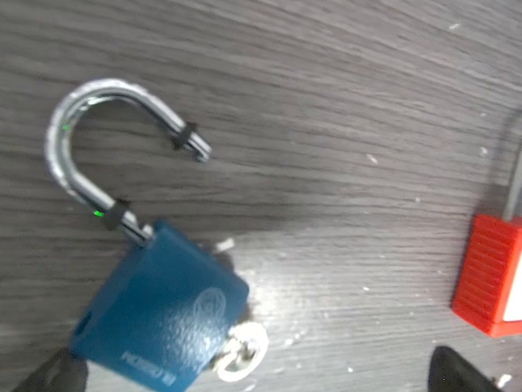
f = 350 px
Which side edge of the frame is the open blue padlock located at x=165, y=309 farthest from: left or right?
Right.
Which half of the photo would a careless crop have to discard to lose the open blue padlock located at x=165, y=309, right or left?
Left.
